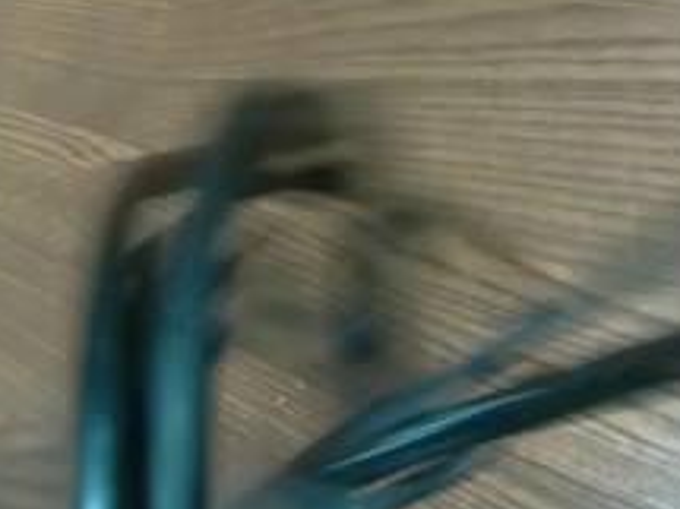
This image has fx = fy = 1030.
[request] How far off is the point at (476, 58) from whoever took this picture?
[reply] ~48.0 cm.
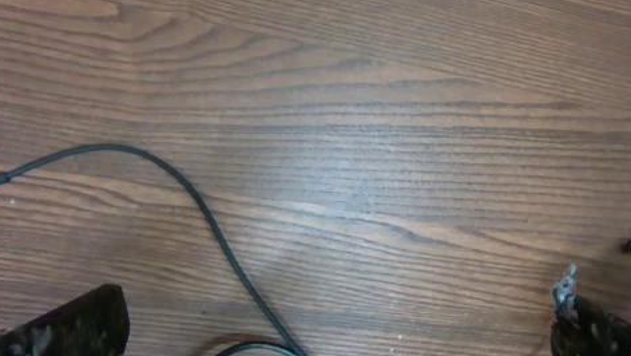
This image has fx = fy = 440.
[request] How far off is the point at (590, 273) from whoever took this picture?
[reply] ~34.0 cm.
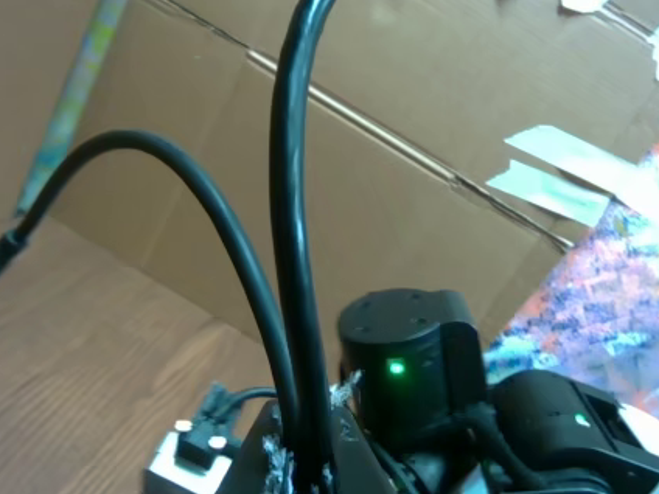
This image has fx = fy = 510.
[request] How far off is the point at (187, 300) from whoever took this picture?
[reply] ~92.2 cm.
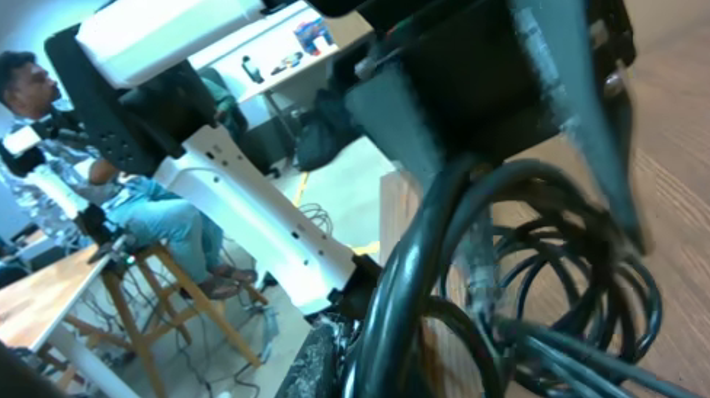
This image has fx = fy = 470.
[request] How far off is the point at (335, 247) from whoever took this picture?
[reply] ~45.7 cm.
